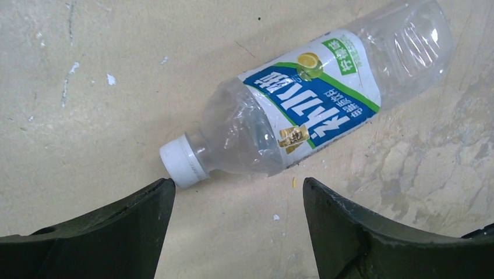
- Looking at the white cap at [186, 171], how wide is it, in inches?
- A gripper closing on the white cap at [186, 171] needs an opening of about 0.7 inches.
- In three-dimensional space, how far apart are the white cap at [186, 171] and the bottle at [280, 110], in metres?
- The distance separating the white cap at [186, 171] and the bottle at [280, 110] is roughly 0.062 metres.
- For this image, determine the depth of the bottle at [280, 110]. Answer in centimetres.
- The estimated depth of the bottle at [280, 110] from the camera is 13.2 centimetres.
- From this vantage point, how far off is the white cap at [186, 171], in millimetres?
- The white cap at [186, 171] sits 142 millimetres from the camera.
